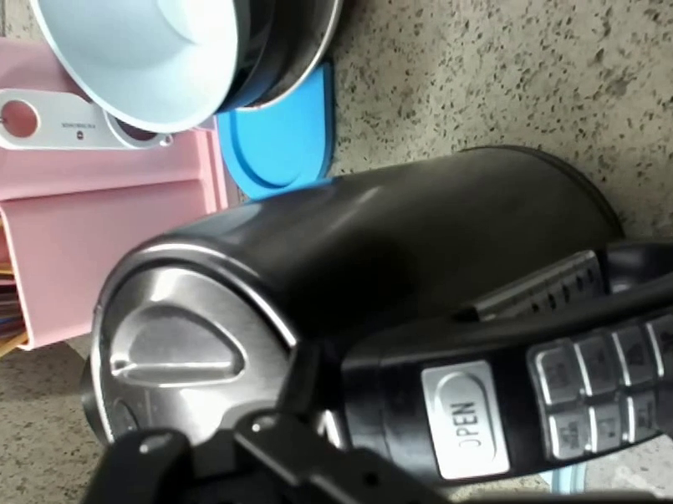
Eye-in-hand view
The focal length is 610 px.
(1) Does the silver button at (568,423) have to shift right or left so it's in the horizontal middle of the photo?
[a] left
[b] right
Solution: a
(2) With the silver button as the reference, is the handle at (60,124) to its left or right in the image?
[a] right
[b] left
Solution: b
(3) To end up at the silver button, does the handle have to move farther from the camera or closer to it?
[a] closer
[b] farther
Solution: a
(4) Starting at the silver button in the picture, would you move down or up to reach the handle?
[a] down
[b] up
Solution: b
